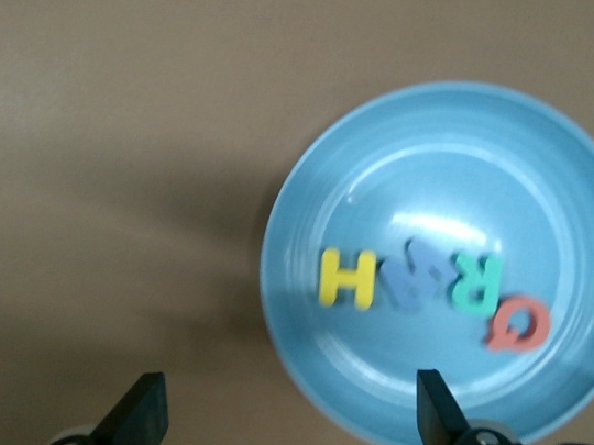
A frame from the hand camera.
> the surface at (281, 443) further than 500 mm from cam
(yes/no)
No.
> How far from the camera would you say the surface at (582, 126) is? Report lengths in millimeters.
Somewhere near 230 mm.
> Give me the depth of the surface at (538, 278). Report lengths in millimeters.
I'd say 231 mm.
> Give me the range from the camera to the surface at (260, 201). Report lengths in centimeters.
Approximately 24.9 cm.
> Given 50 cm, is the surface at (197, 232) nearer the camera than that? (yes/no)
Yes.
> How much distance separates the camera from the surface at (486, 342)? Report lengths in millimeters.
Estimated at 234 mm.
